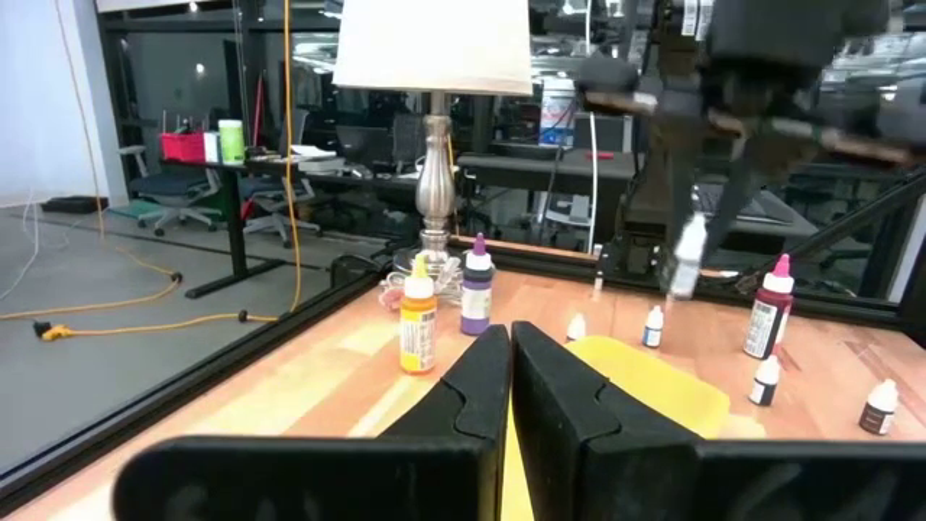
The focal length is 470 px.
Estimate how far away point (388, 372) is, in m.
0.469
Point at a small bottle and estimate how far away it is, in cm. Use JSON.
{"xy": [773, 303], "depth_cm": 50.6}
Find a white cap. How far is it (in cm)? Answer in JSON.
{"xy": [770, 368], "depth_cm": 43.5}
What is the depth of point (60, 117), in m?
2.898
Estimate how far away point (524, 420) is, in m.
0.086
